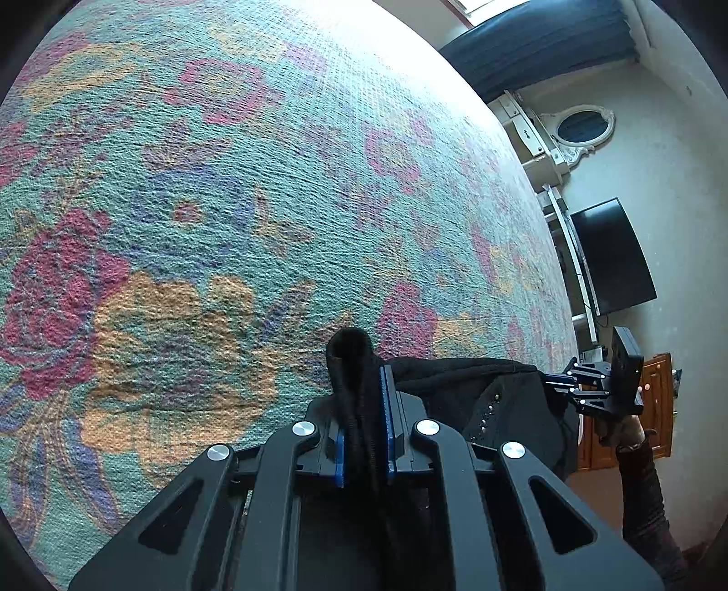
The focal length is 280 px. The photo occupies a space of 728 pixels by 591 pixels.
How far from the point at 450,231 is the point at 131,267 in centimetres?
23.6

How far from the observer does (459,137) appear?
1.273ft

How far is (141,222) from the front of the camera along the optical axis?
0.076 m

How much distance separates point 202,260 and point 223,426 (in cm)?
6.1

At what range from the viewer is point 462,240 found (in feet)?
0.817

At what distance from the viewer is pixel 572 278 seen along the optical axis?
1555 mm

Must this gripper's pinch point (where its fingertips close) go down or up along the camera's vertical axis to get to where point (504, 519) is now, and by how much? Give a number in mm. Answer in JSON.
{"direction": "down", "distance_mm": 20}

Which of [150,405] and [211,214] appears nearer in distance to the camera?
[150,405]

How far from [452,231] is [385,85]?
206mm

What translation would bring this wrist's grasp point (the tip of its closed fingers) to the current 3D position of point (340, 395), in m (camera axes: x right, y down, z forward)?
(-0.008, -0.003, -0.037)

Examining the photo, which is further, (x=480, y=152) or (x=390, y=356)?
(x=480, y=152)

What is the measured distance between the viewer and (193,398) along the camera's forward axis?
0.078 metres

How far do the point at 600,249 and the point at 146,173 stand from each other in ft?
7.172

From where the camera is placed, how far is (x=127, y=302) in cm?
6.9

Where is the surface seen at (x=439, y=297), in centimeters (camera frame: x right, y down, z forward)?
(5.4, -0.5, 19.5)

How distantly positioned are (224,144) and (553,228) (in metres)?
2.282

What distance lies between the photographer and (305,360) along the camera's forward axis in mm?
112

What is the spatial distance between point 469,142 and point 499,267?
11.08 inches

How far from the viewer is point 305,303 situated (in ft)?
0.391

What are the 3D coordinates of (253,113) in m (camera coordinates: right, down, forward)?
(-0.063, -0.109, 0.122)

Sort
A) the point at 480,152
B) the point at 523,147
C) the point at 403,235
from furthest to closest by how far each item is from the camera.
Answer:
1. the point at 523,147
2. the point at 480,152
3. the point at 403,235

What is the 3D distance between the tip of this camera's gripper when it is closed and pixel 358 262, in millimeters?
60

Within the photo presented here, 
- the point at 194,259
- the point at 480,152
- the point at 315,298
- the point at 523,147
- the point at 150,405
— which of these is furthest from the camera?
the point at 523,147

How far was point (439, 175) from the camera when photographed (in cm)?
26.2

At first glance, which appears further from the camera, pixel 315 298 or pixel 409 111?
pixel 409 111

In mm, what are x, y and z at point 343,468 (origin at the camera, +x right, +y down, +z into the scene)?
(-6, 46, 69)

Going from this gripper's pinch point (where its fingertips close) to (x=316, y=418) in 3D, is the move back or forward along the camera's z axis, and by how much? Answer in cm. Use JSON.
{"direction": "back", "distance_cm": 4.3}
